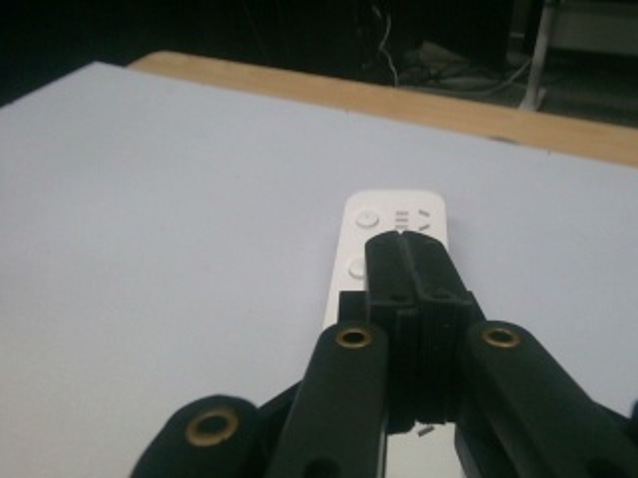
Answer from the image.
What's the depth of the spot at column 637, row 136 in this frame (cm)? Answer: around 40 cm
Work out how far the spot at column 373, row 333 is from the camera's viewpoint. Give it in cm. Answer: around 7 cm
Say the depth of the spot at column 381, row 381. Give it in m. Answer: around 0.06 m
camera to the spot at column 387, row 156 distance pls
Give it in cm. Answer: around 39 cm
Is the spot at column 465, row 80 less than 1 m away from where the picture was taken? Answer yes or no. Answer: no
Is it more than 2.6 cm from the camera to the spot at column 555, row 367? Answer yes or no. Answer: yes
